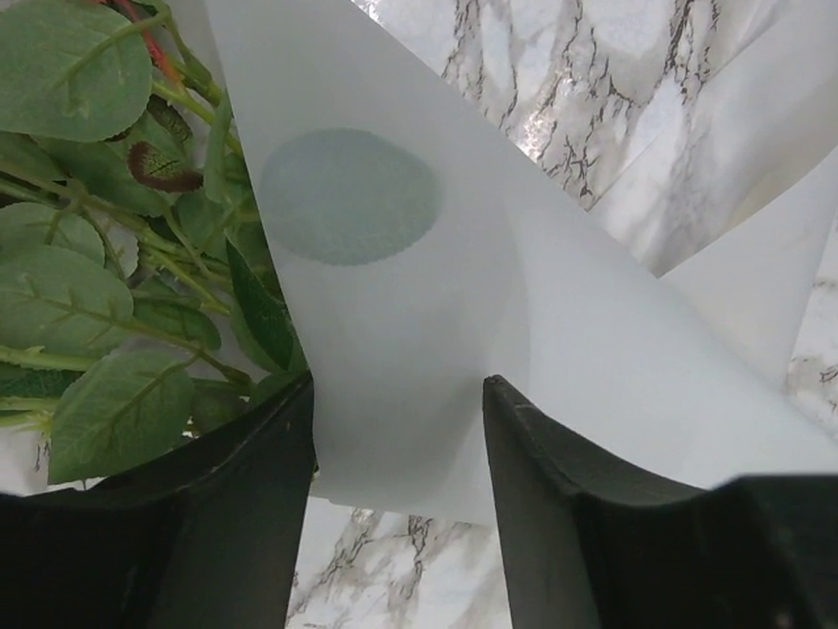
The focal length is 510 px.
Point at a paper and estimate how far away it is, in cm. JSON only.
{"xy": [492, 275], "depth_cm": 15.3}
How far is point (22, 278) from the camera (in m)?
0.14
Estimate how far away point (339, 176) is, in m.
0.13
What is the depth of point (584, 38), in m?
0.20
